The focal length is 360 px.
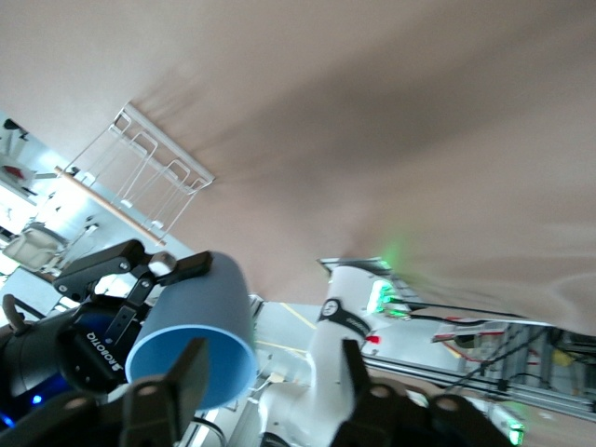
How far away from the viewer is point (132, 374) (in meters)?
0.255

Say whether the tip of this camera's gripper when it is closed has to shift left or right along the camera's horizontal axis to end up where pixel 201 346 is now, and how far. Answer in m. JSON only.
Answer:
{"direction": "left", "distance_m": 0.030}

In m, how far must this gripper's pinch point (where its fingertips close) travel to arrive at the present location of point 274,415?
0.563

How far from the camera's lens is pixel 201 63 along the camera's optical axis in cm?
54.8

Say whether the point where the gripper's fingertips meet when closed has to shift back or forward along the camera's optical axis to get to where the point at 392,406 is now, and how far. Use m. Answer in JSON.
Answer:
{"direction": "back", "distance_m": 0.058}

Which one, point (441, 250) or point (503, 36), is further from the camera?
point (441, 250)

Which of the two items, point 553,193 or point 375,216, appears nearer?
point 553,193

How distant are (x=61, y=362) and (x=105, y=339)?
1.36 inches

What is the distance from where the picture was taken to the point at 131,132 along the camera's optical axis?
2.583 ft

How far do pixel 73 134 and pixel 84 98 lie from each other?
235 millimetres

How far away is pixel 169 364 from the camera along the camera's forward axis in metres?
0.272

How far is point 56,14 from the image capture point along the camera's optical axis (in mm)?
598

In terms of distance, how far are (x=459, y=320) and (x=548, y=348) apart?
0.822 metres

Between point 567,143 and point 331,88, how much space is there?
0.286m

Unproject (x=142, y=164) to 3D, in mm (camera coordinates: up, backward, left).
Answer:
(145, -856, 375)

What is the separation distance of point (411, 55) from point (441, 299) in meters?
0.595

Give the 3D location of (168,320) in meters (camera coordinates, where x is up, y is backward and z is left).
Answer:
(-0.067, -0.249, 0.092)

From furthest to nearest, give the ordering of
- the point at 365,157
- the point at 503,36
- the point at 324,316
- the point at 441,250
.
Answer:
the point at 324,316
the point at 441,250
the point at 365,157
the point at 503,36

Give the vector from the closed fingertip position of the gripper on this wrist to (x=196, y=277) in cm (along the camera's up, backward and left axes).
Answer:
(1.4, -14.4, 7.8)

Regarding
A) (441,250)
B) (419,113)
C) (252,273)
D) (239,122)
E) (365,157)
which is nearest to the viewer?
(419,113)

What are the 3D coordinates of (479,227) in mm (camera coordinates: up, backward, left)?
(-4, -576, -287)

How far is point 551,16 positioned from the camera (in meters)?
0.316

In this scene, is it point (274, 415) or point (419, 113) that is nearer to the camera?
point (419, 113)

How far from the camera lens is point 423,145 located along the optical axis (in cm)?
49.4

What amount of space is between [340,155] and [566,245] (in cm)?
36.3

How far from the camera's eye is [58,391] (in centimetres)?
29.1

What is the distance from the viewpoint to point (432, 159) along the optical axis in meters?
0.506
